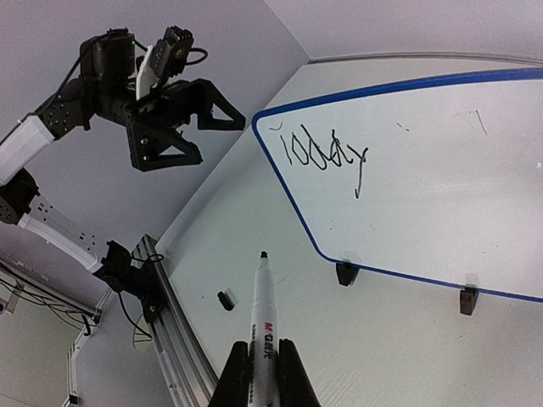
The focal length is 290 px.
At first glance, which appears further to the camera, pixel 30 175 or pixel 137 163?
pixel 30 175

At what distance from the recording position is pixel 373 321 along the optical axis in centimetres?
30.6

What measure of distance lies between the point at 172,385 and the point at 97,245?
1.057ft

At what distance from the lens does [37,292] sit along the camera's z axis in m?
0.662

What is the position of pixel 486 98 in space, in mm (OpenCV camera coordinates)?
(131, -63, 130)

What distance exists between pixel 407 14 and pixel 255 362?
2.208 feet

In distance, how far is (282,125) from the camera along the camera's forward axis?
0.259 meters

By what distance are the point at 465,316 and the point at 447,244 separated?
0.302 feet

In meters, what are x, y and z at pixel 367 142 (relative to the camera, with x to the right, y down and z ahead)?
(0.080, -0.048, 0.213)

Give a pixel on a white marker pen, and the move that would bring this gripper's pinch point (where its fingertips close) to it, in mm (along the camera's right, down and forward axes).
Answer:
[265, 309], offset (-2, -11, 13)

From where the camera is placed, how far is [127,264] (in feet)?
1.923

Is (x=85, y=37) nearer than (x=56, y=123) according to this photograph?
No

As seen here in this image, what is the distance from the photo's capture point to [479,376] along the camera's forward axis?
0.194 meters

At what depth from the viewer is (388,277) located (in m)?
0.326

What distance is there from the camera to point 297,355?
85 mm

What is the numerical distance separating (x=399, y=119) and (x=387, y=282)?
0.710 feet

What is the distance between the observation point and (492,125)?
0.452ft

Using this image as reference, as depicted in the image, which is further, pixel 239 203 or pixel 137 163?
pixel 239 203
